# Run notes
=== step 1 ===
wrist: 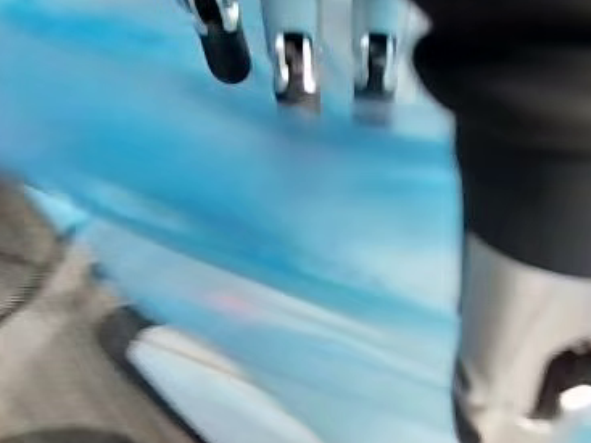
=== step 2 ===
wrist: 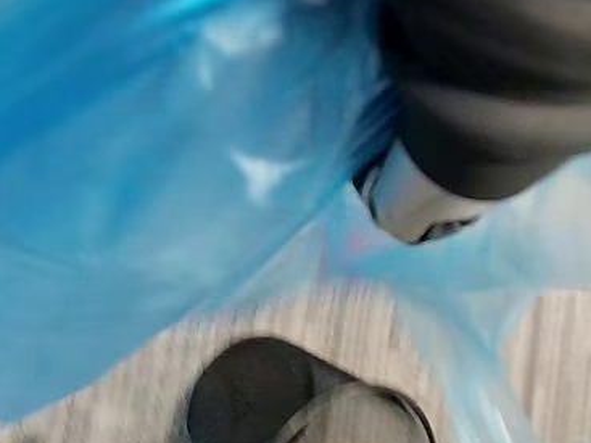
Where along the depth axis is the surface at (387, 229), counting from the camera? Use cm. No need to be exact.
10 cm

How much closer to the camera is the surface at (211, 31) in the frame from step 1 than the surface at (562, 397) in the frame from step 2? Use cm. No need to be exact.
85 cm

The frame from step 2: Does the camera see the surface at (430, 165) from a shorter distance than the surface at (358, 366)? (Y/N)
Y

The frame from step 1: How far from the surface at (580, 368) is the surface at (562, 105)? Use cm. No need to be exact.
4 cm

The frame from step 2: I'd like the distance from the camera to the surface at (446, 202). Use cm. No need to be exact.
8 cm

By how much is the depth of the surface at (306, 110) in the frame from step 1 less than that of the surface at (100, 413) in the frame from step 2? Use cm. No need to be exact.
46 cm

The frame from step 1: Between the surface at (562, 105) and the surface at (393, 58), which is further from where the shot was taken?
the surface at (393, 58)

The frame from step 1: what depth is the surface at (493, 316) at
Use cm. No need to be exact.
7 cm

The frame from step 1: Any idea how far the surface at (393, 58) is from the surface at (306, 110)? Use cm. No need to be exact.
4 cm

